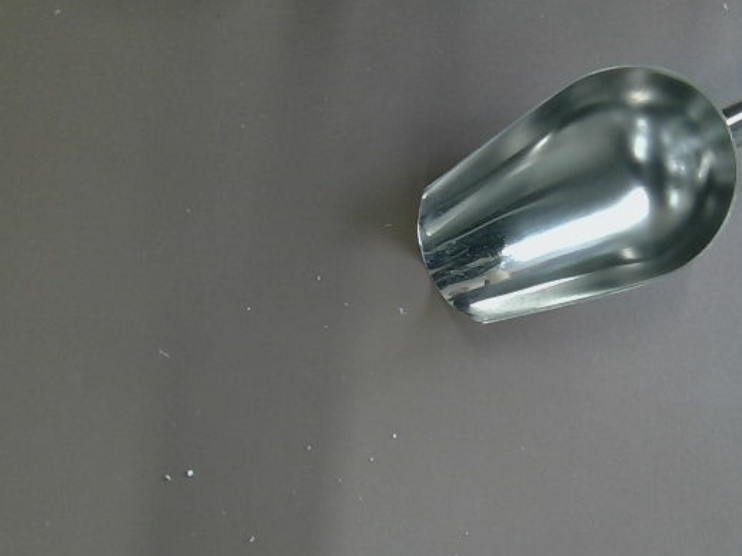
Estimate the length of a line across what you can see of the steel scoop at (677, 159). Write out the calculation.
Physical size ≈ 8.7 cm
Opposite edges: (616, 67), (721, 225)
Size in the image = √((721 - 616)² + (225 - 67)²) = 190 px
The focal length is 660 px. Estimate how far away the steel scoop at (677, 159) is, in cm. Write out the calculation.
Distance from the camera = focal length × physical size / size in the image = 660 × 8.7 / 190 = 30.2 cm
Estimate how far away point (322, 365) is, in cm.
33.5
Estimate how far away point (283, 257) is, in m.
0.333
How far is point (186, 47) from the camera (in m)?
0.328
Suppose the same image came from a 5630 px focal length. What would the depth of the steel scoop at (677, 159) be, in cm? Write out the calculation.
Distance from the camera = focal length × physical size / size in the image = 5630 × 8.7 / 190 = 257.8 cm
